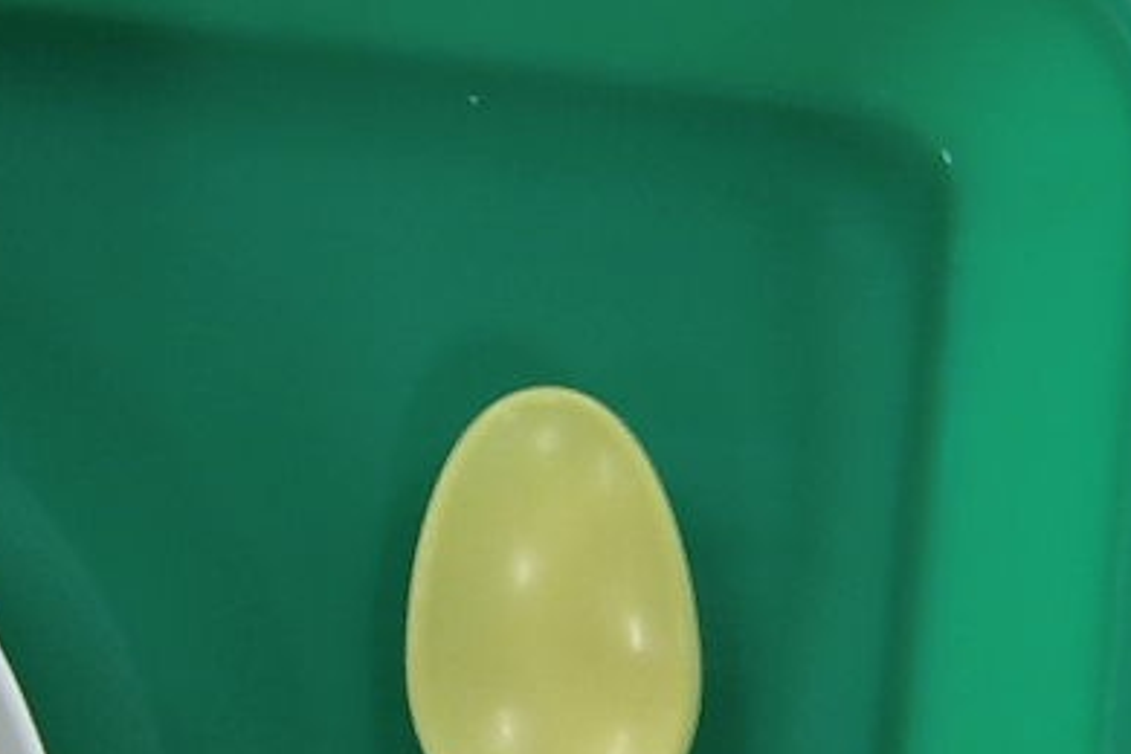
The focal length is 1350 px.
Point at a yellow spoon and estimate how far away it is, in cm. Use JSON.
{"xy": [555, 627], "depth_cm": 15.4}
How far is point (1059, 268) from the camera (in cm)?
15.0
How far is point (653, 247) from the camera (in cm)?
17.0
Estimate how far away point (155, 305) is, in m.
0.171
